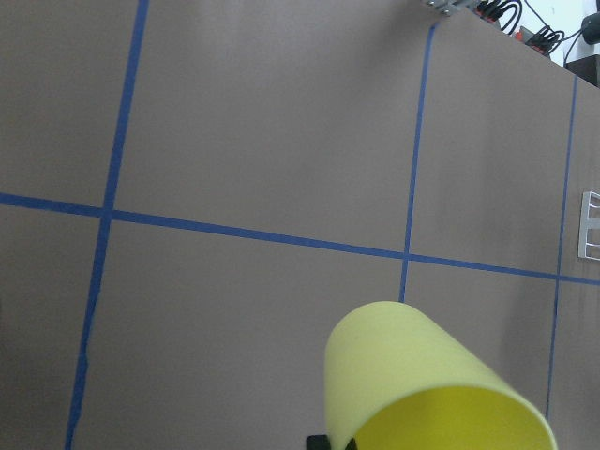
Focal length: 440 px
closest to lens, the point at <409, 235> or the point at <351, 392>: the point at <351, 392>
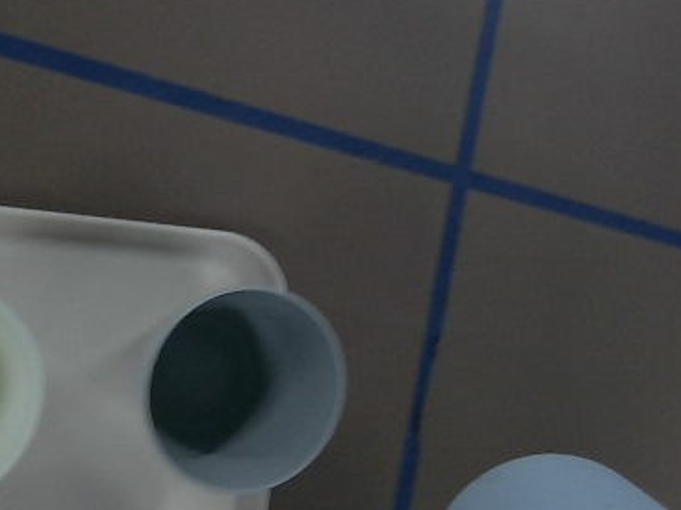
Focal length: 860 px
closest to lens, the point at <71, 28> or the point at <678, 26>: the point at <71, 28>
